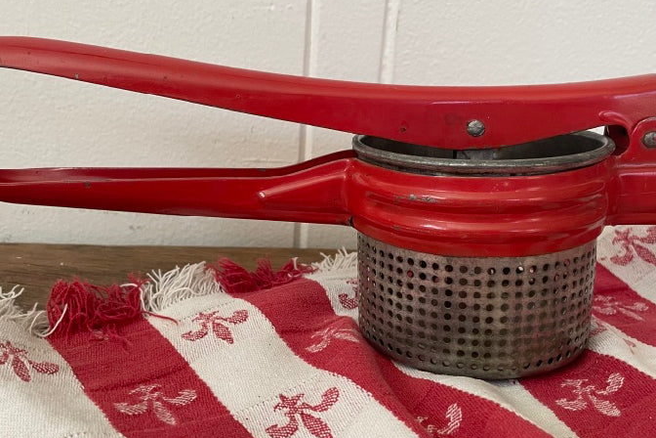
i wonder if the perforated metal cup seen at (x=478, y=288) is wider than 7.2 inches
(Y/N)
N
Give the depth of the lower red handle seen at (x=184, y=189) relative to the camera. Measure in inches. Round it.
Relative to the camera, the lower red handle seen at (x=184, y=189) sits at a depth of 16 inches.
